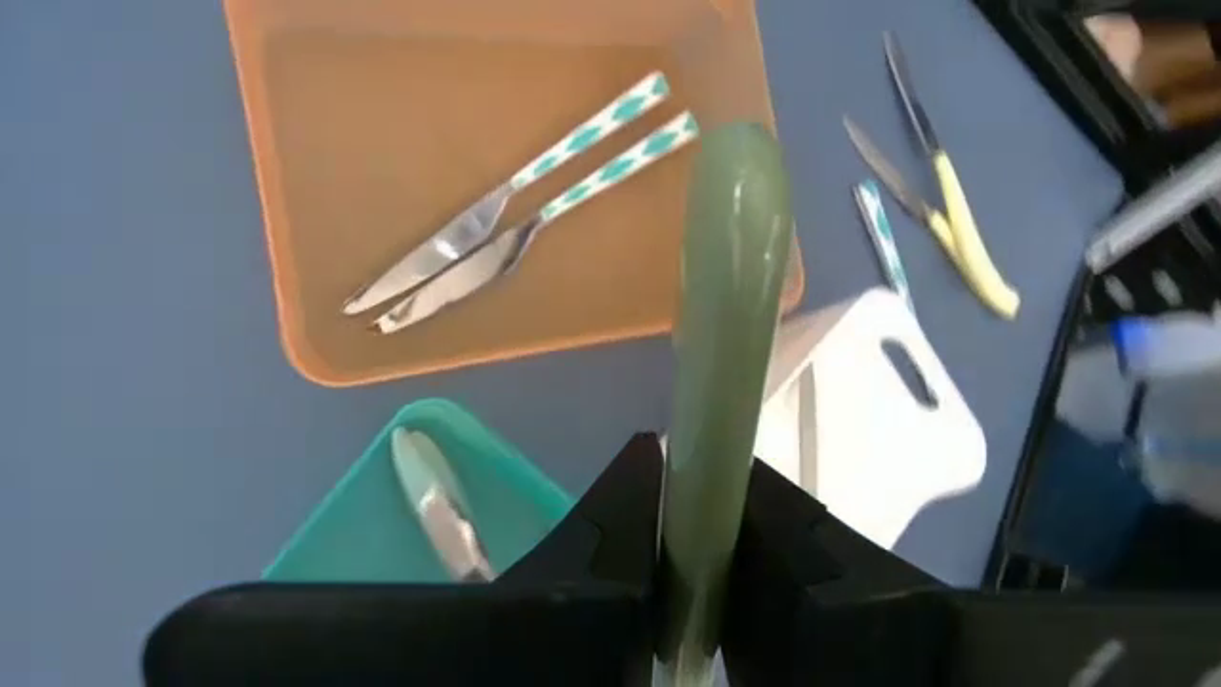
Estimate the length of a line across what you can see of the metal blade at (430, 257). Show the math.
Real size ≈ 9.8 cm
Endpoints: (353, 314), (507, 202)
Size in the image = √((507 − 353)² + (314 − 202)²) = 190 px
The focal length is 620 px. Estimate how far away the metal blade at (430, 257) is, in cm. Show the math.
Distance = focal length × real size / size in the image = 620 × 9.8 / 190 = 32.0 cm
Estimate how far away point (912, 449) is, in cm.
39.7
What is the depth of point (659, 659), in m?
0.080
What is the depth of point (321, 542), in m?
0.285
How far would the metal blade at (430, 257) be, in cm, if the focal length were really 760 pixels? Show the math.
Distance = focal length × real size / size in the image = 760 × 9.8 / 190 = 39.2 cm
